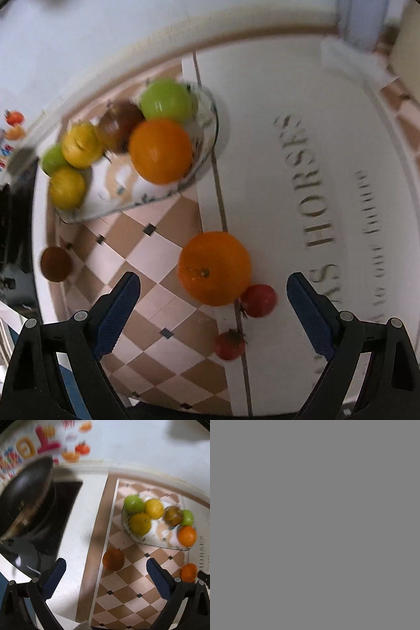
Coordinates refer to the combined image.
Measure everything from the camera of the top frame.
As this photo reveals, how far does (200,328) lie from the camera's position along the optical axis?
184 mm

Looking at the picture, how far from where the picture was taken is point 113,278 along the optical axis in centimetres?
22.6

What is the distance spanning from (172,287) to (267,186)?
0.475ft

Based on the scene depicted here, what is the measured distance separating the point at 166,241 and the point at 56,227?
238 millimetres

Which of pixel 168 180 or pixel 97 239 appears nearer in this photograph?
pixel 168 180

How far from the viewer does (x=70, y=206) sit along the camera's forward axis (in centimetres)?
22.4

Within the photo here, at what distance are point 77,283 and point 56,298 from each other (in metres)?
0.095

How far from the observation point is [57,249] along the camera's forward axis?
0.755 feet

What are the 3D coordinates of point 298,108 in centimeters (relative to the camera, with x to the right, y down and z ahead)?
(10.1, -11.8, 19.2)

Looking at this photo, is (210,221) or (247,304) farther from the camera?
(210,221)

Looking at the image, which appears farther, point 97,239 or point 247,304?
point 97,239

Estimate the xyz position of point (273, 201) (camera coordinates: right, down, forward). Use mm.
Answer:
(61, -9, 186)

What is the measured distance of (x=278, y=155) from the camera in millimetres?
191

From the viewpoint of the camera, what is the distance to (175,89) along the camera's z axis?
177mm

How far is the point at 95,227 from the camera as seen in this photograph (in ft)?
0.810

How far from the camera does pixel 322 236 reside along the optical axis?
16.6 cm

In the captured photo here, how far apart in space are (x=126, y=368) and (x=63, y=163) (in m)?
0.310
